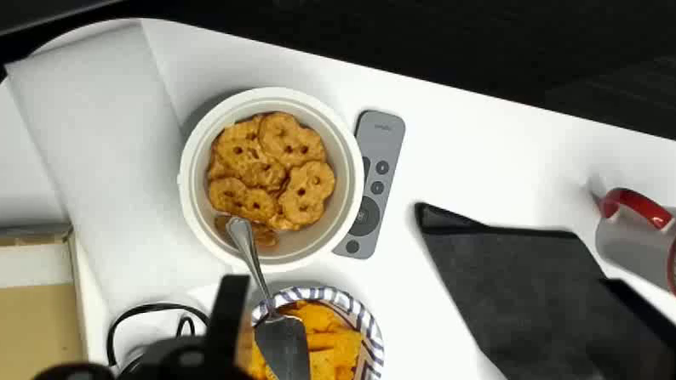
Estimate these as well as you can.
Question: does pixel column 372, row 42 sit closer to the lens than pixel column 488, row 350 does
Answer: No.

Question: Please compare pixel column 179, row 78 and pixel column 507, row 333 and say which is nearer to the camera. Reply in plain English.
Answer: Between pixel column 507, row 333 and pixel column 179, row 78, the nearer to the camera turns out to be pixel column 179, row 78.

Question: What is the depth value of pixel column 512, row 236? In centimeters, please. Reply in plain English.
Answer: Looking through the camera, pixel column 512, row 236 is about 62.5 cm away.

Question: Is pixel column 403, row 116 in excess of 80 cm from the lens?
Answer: No.

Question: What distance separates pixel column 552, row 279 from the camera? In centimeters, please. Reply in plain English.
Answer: The image puts pixel column 552, row 279 at a depth of 64.2 cm.

